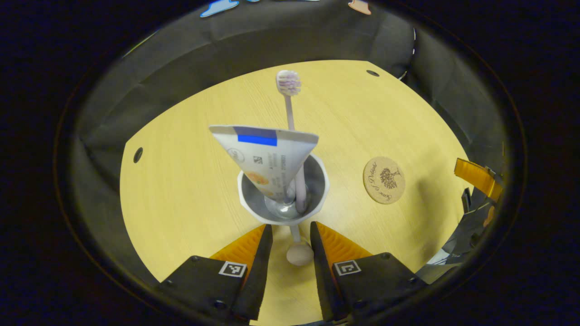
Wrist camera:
At what distance from the camera does the coaster @ column 384, row 179 appear? No need to be exact.
=> Close to 211 mm.
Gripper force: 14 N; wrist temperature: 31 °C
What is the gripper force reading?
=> 14 N
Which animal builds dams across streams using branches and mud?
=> The beaver
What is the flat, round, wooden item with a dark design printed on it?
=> It looks like a wooden coaster.
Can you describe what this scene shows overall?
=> A gripper with orange and black fingers is reaching over a light wooden table. In front of it is a cup holding a tube and a brush, with a round wooden disc lying to the right. Dark grey material surrounds the table.
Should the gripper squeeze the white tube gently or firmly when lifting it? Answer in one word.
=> Gently
Looking at this photo, what's the depth of the desk @ column 181, row 190? No need to be exact.
=> The camera is 211 mm from the desk @ column 181, row 190.
Estimate the distance between the camera and pixel column 350, row 150. No need to be exact.
=> Maybe 234 mm.
Pixel column 306, row 127 — depth? No need to be exact.
=> It's about 254 mm away.
